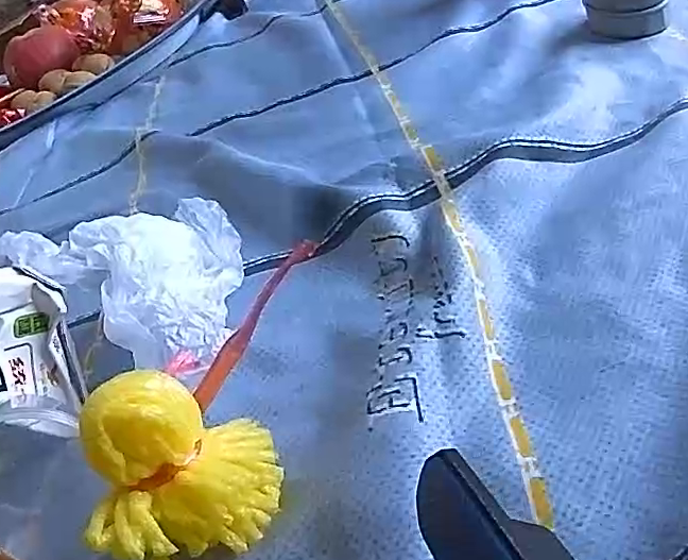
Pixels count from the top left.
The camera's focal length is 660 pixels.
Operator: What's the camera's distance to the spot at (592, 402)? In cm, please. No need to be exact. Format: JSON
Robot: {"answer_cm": 16}
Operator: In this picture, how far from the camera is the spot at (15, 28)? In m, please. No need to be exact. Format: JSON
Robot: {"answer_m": 2.06}
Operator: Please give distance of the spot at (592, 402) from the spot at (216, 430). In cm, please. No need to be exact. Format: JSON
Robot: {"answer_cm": 10}
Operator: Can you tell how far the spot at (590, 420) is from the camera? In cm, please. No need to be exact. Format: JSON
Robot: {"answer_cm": 15}
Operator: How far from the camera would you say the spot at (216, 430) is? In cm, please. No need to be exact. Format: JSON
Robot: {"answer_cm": 15}
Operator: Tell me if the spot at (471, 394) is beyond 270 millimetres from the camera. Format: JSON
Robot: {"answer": false}
